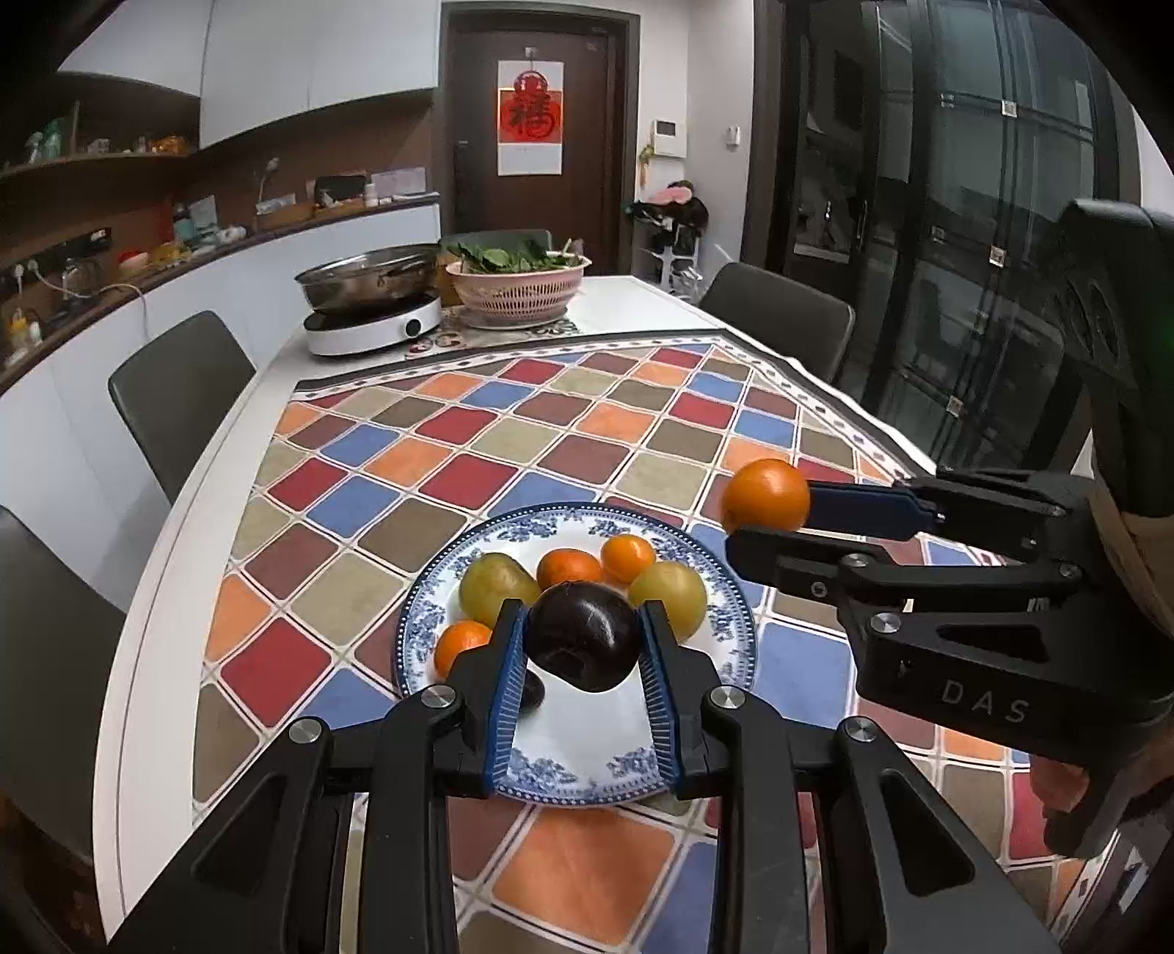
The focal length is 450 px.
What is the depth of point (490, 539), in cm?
31.8
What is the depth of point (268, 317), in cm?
142.2
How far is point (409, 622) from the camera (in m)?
0.26
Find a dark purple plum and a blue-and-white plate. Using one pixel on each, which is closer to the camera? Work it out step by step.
Dark purple plum: pixel (584, 635), depth ≈ 10.3 cm
Blue-and-white plate: pixel (588, 786), depth ≈ 18.6 cm
Comparison: 10.3 < 18.6
Closer to the camera: dark purple plum
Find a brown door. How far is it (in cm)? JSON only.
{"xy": [593, 147], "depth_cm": 182.5}
